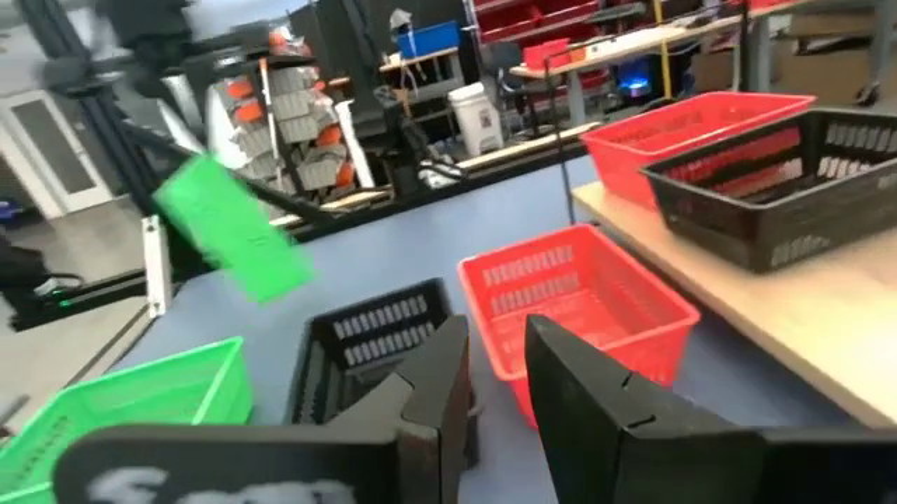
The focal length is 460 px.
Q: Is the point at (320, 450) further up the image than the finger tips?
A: no
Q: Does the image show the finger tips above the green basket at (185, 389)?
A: yes
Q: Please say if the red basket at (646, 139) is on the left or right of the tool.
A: right
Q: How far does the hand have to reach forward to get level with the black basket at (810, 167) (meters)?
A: 0.254
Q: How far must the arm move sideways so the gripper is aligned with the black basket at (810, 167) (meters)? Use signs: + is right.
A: 0.268
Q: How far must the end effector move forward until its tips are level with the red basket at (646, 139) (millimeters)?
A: 354
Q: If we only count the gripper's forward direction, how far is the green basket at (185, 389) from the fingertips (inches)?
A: 7.6
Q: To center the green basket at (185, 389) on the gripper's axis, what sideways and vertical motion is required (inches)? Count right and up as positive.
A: -8.5, -6.5
